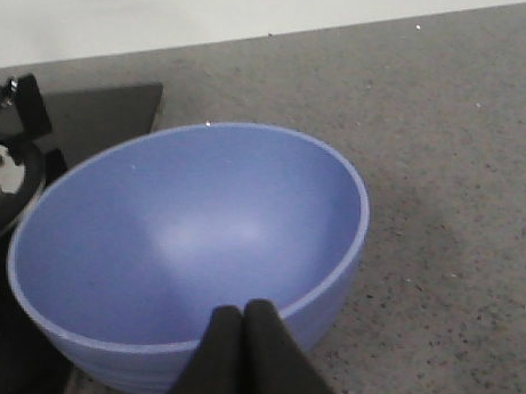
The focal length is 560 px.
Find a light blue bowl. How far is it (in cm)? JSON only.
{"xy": [186, 221], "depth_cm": 31.3}
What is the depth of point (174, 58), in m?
0.56
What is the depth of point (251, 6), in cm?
58.2
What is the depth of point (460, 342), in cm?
25.1
